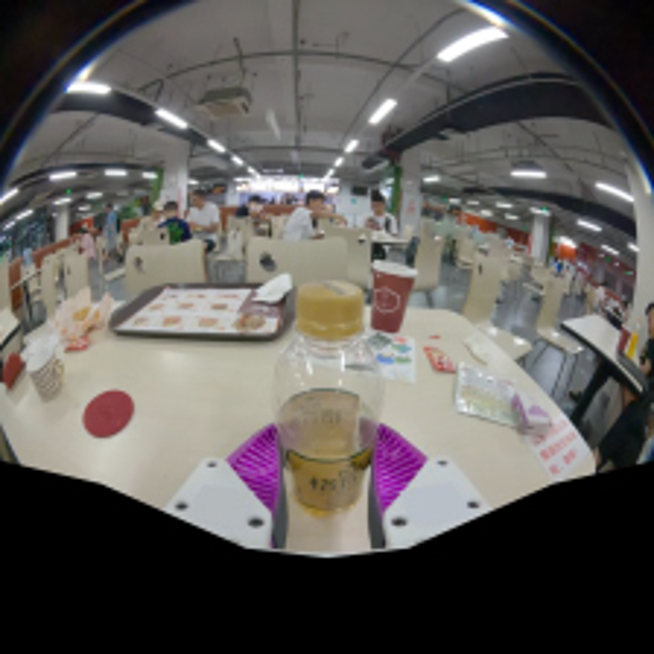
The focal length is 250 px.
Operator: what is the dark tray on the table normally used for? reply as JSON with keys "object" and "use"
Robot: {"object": "tray", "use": "carrying and serving food and drinks"}
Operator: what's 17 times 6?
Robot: 17 times 6 is 102.
Operator: Quick one: depth of the tray located at (199,310)?
Robot: 19.7 inches
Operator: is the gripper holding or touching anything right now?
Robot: It has a clear plastic bottle with a yellowish cap between its purple fingers.
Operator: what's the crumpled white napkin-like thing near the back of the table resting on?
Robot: It's resting on the dark serving tray.
